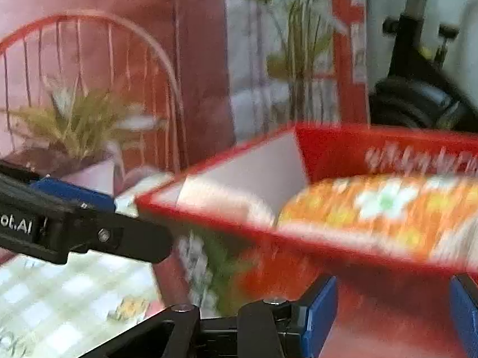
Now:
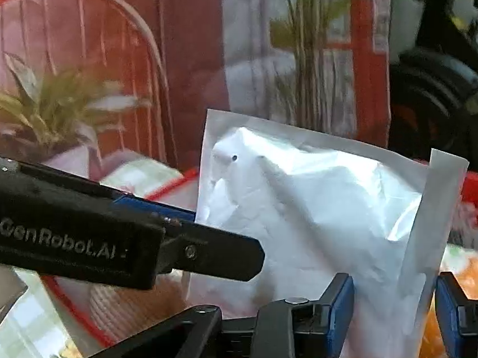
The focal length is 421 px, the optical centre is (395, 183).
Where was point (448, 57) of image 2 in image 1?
[418, 83]
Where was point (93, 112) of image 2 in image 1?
[118, 130]
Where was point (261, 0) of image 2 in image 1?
[259, 36]
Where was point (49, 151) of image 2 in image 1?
[78, 164]
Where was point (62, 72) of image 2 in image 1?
[92, 93]
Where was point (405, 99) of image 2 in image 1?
[383, 122]
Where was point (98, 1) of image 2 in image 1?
[123, 32]
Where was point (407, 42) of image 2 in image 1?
[382, 73]
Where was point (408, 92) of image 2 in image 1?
[384, 117]
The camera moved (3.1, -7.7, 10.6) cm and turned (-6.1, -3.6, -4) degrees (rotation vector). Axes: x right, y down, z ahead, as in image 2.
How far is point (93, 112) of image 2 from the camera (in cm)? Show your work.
In image 1: (118, 130)
Lens distortion: too large to triangulate
Depth by eye ≈ 49.1 cm
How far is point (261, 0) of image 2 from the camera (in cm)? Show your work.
In image 1: (259, 36)
Lens distortion: too large to triangulate
Depth by eye ≈ 65.0 cm
